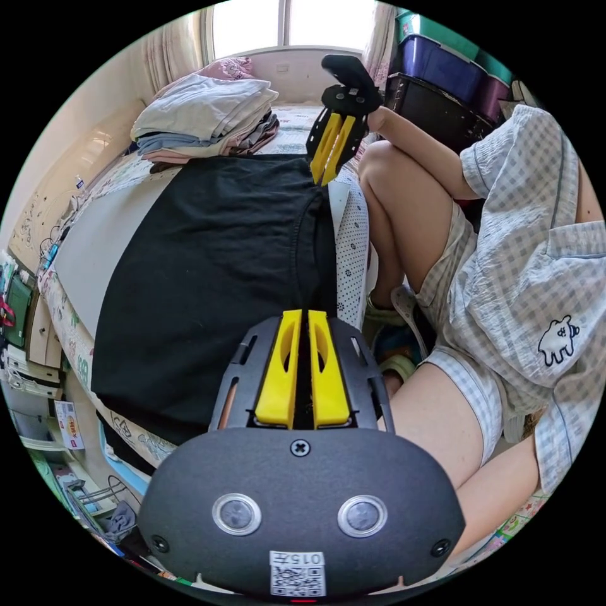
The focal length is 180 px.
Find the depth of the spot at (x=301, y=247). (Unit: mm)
238 mm
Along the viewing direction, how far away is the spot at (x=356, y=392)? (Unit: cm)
6.8 cm
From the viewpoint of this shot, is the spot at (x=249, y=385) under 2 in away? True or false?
False
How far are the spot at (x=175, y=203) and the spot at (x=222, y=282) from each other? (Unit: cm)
25.9 cm
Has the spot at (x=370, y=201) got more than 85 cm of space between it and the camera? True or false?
False
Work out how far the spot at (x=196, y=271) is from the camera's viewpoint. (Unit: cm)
22.7 cm
